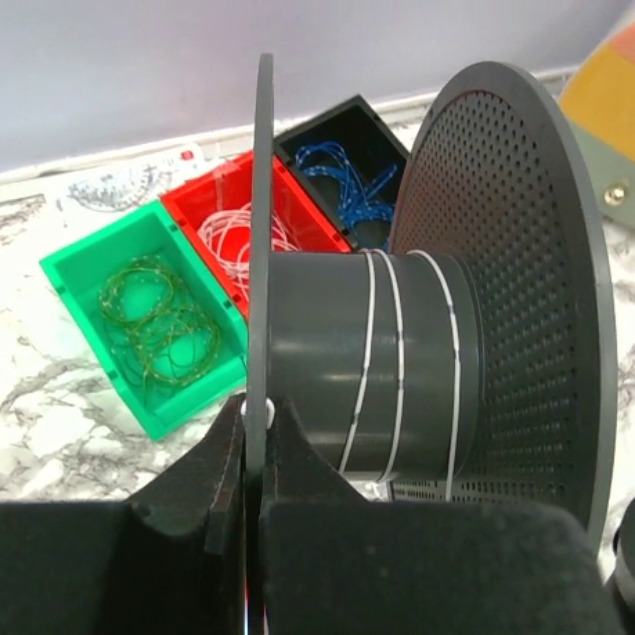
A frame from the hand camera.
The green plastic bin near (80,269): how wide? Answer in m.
0.117 metres or so.
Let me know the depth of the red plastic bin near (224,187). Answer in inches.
I'd estimate 20.9 inches.
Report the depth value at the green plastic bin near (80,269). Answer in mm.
Maybe 497 millimetres.
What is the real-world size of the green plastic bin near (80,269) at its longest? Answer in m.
around 0.182 metres
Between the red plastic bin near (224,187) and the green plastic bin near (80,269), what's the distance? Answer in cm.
About 15.7 centimetres.
